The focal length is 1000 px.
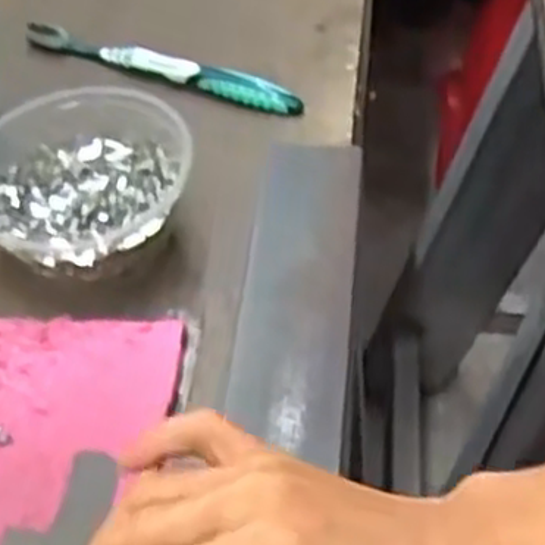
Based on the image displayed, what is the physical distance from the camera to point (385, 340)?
44.87 inches

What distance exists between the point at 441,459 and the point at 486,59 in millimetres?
510

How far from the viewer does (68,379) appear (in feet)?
1.39

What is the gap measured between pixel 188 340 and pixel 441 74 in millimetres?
1110

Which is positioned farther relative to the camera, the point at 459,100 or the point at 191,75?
the point at 459,100

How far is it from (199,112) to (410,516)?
283 mm

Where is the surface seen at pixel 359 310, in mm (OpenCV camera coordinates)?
(108, 47, 1262)

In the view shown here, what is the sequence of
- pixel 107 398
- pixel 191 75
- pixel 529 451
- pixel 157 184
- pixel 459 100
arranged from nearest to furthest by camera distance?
pixel 107 398
pixel 157 184
pixel 191 75
pixel 529 451
pixel 459 100

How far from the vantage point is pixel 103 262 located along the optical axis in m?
0.44

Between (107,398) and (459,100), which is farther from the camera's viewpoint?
(459,100)

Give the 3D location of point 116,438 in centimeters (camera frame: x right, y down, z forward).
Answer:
(-6.2, 6.5, 40.1)

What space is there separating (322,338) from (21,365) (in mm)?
129

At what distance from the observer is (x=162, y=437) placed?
36.2cm

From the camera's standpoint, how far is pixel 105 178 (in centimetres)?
48.1

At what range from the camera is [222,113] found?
543mm

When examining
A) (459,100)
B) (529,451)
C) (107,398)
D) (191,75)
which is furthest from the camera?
(459,100)

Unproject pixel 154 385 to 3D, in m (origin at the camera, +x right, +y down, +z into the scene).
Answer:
(-0.049, 0.047, 0.420)

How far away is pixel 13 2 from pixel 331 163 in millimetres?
287

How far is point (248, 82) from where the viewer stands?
541 mm

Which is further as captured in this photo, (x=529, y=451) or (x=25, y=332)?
(x=529, y=451)

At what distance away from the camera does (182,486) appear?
1.081 feet

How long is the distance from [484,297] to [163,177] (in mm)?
669

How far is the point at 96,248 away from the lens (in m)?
0.43
